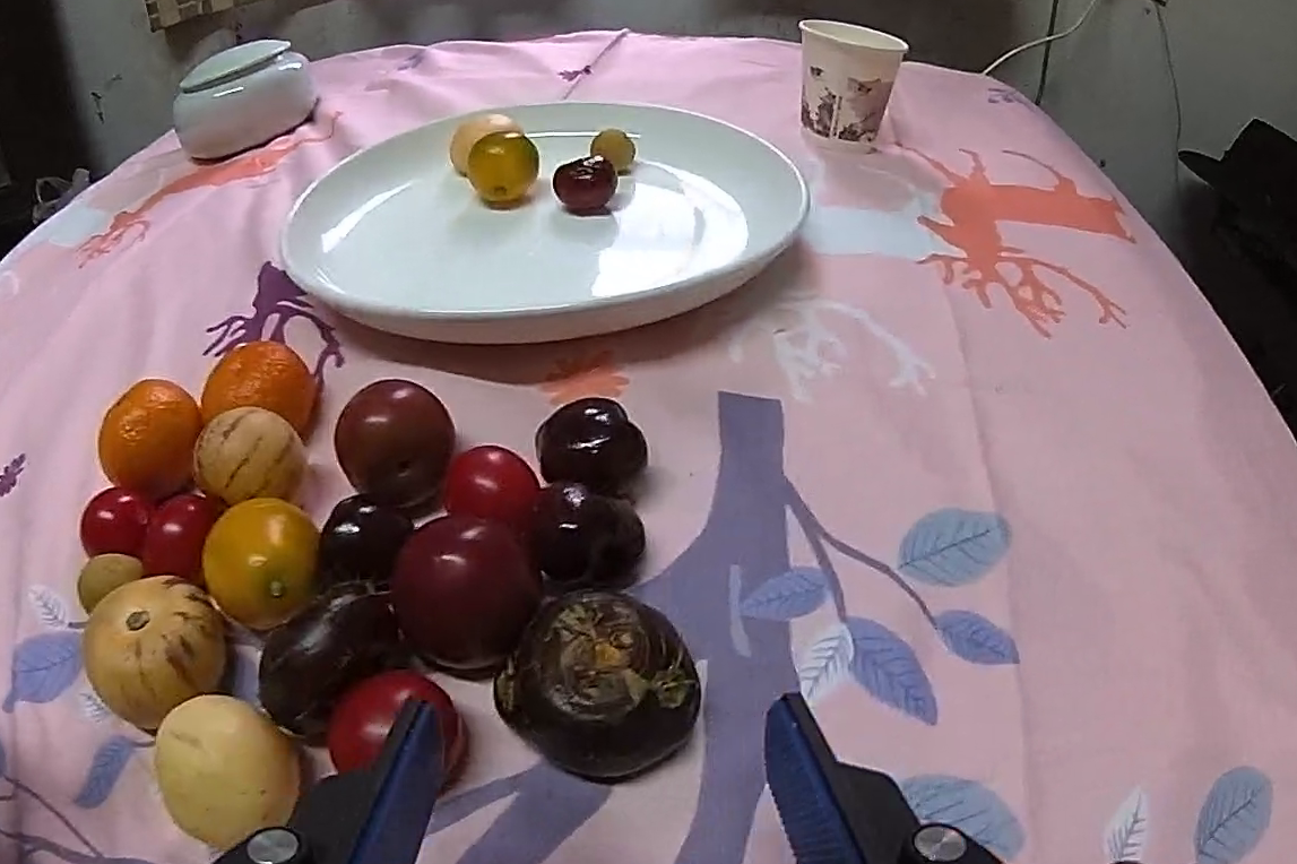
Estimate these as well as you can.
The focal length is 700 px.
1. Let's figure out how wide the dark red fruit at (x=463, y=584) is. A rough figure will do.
~36mm
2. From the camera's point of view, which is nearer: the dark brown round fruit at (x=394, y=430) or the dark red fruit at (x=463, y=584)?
the dark red fruit
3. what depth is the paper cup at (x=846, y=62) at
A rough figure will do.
~338mm
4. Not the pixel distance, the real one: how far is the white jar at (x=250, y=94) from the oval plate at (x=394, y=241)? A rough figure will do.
~321mm
